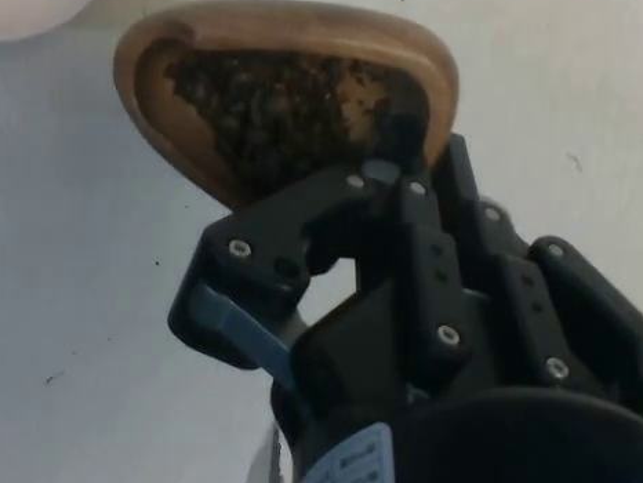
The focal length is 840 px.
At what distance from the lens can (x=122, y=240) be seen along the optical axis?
19.46 inches

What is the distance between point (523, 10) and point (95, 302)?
0.981 feet

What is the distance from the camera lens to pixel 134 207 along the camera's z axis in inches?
19.00

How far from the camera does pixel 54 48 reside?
42.6 cm

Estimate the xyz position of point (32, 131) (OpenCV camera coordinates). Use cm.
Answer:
(-15.4, -5.8, 45.0)

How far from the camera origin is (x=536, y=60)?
45.8 centimetres

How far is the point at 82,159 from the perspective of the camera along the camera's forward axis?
46.2 cm

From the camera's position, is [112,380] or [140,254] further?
[112,380]

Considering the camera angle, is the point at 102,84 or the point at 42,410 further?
the point at 42,410

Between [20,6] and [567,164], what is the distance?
30.8 centimetres

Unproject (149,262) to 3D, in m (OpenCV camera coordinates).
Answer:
(-0.104, 0.013, 0.505)

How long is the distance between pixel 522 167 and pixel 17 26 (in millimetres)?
283

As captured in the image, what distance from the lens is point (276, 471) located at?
2.043ft

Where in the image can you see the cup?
(278, 87)

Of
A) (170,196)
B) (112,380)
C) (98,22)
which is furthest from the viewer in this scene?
(112,380)

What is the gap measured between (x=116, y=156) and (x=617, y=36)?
0.905 ft

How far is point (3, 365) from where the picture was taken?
1.765 feet

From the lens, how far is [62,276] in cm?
50.4
